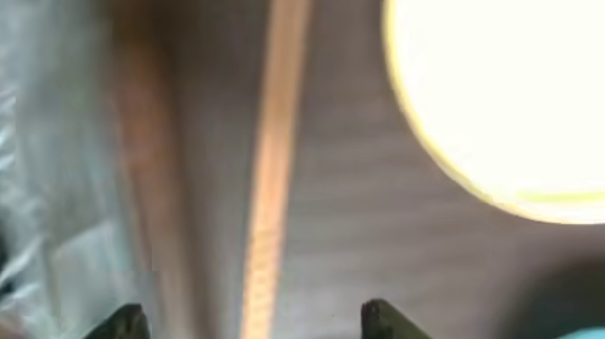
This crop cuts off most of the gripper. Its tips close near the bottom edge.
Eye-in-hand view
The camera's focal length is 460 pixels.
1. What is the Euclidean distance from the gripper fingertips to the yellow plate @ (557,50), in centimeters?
Looks like 23.6 centimeters.
